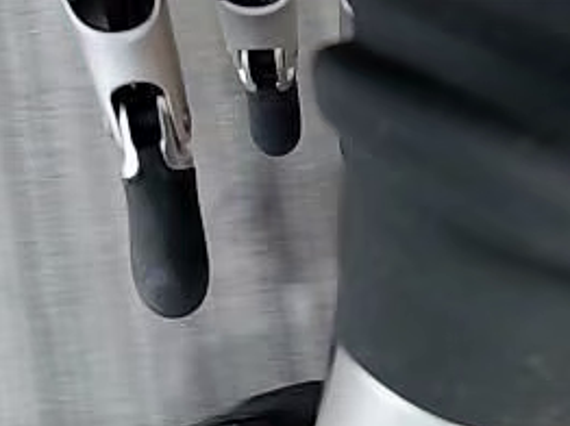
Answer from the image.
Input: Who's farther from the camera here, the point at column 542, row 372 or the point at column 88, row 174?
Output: point at column 88, row 174
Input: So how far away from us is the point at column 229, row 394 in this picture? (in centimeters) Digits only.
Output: 56.1
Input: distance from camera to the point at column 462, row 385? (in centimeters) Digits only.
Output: 6.3
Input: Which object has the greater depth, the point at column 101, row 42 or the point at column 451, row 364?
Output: point at column 101, row 42
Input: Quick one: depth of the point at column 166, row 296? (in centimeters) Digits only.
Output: 15.9
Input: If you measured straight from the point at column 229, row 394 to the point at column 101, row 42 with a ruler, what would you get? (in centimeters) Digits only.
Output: 45.1
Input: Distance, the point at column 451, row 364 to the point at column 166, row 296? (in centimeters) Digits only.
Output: 10.5
